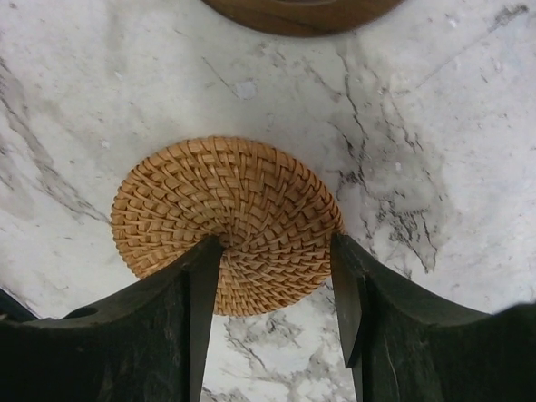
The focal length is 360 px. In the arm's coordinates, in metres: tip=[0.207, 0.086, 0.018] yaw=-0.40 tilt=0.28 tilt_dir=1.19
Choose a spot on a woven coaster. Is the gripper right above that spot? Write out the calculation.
Woven coaster: pixel (238, 190)
Going straight down, the gripper lands at: (275, 239)
Offset right in the image ≈ -0.014 m
Offset up in the image ≈ 0.023 m
Image right, in the arm's axes = (cos(yaw), sin(yaw)) = (cos(-0.40), sin(-0.40)) = (0.921, -0.389)
Image up, in the arm's axes = (-sin(yaw), cos(yaw)) = (0.389, 0.921)
Move = offset right * image right + offset up * image up = -0.014 * (0.921, -0.389) + 0.023 * (0.389, 0.921) = (-0.004, 0.027) m
Target = tip + move = (0.207, 0.086) + (-0.004, 0.027) = (0.203, 0.113) m
Distance to move = sqrt((-0.004)^2 + 0.027^2) = 0.027 m
Lined up (within 0.02 m)? 0.027 >= 0.02, so no
